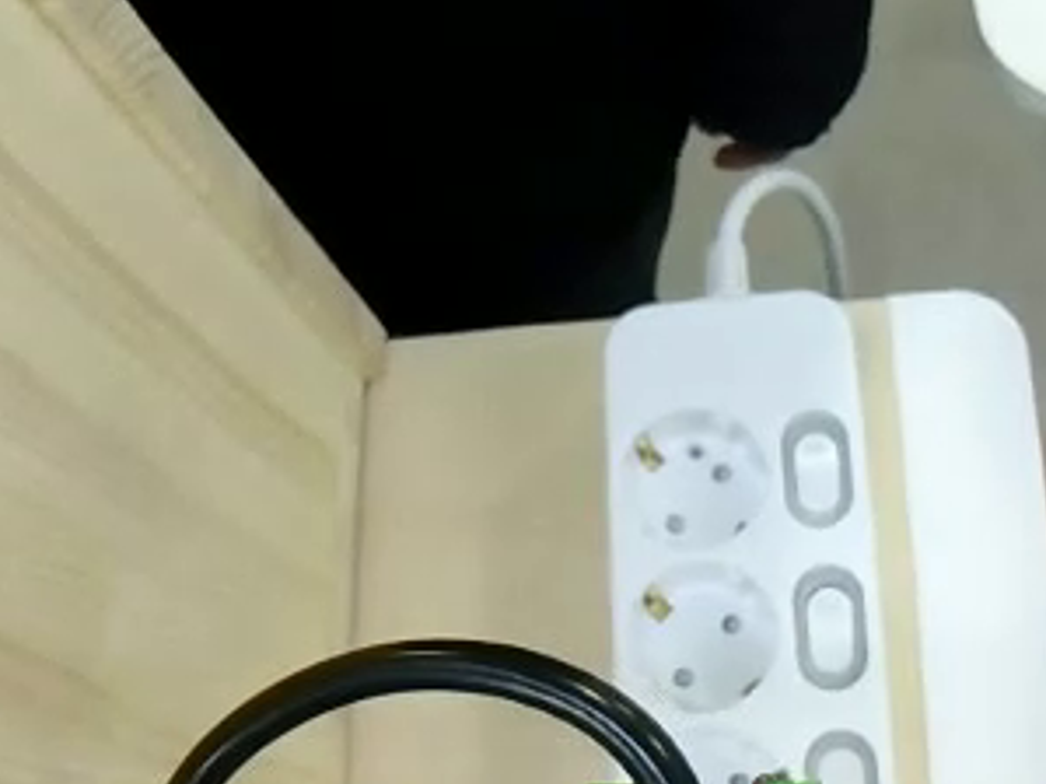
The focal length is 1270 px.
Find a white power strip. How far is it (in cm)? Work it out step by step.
Location: (750, 642)
Endpoints: (616, 627), (875, 606)
Size in pixels = √((875 − 616)² + (627 − 606)²) = 260 px
Physical size ≈ 6.5 cm
Distance = focal length × physical size ÷ size in pixels = 1270 × 6.5 ÷ 260 = 31.8 cm
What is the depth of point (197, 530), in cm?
27.5
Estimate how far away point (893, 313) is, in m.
0.373
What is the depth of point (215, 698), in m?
0.277
